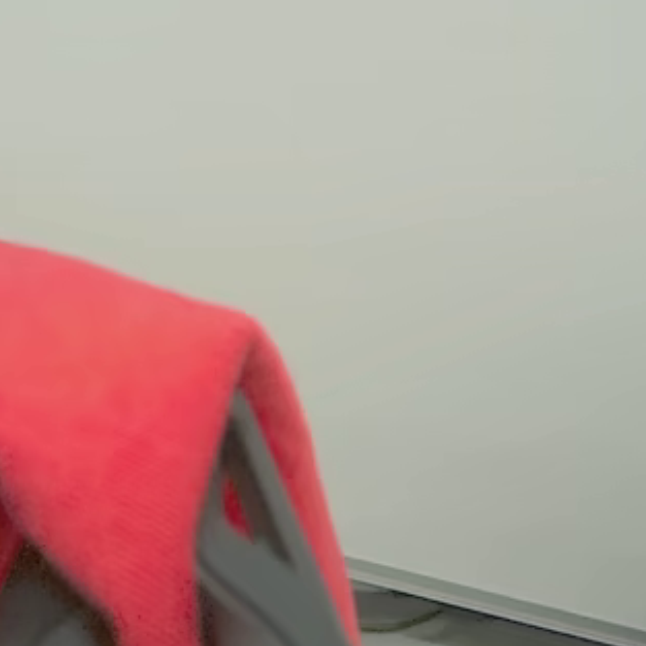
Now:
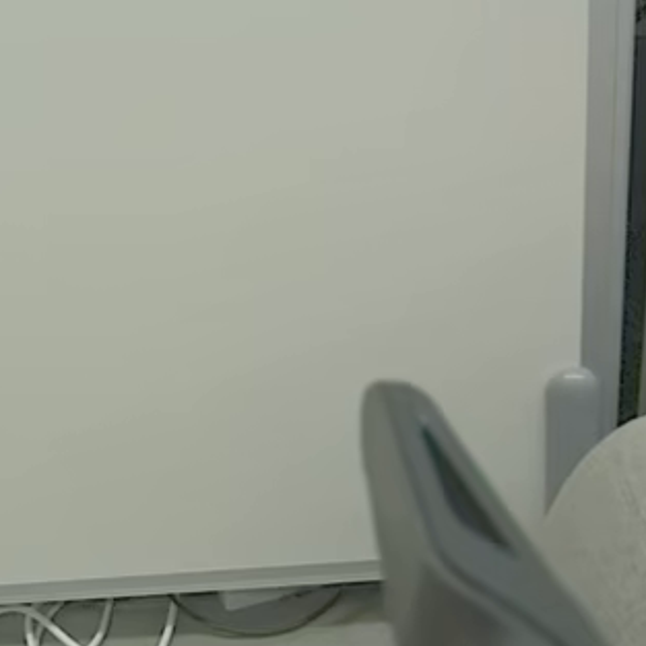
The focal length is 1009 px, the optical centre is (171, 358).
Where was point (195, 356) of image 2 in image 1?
[377, 323]
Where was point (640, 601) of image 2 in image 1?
out of view
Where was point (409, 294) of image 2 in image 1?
[643, 328]
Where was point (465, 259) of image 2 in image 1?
out of view
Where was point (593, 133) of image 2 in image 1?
out of view
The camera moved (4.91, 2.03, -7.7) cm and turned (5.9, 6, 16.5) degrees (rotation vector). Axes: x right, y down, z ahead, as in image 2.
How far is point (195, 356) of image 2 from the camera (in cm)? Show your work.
Same point in image 1: (377, 323)
Lens distortion: small
Without the rotation = (377, 323) rotated by (-5.9, -6, -16.5) degrees = (267, 384)
Parallax in x = 267 − 195 = 72 px
Pixels from centre = 267 − 171 = 96 px
Depth = (focal length × move right − pixels from centre × move ahead) / parallax = (1009 × 4.91 − 96 × (-7.7)) / 72 = (4954.19 − (-739.2)) / 72 = 5693.39 / 72 = 79.1 cm
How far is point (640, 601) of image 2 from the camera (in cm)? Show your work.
Same point in image 1: out of view, so can't triangulate
Depth by eye ≈ 39.6 cm
